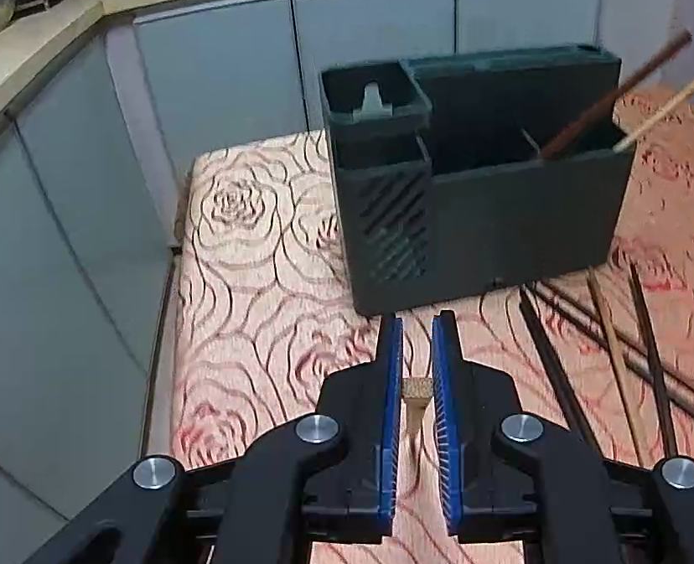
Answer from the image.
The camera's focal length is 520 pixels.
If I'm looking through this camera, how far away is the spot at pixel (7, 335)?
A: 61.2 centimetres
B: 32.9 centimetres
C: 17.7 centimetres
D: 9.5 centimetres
A
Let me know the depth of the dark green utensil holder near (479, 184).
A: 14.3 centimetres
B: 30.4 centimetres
B
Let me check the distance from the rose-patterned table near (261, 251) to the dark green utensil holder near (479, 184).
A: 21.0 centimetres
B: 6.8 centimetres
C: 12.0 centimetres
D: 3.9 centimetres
A
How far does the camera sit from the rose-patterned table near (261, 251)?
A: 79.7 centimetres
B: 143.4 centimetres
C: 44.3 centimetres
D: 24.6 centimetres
C
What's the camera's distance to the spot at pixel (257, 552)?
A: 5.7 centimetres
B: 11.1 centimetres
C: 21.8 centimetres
A
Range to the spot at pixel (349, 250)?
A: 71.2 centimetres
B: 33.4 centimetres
B
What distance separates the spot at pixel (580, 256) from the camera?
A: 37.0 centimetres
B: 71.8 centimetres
A
